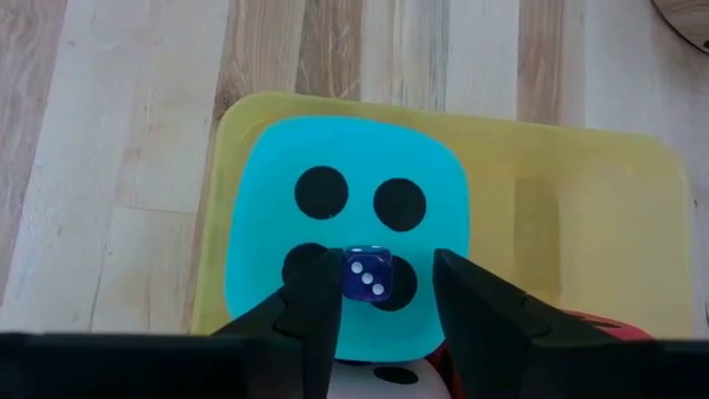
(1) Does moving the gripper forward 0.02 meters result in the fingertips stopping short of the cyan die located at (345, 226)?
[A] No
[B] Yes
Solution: A
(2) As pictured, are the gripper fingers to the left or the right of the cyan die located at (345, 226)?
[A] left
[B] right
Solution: B
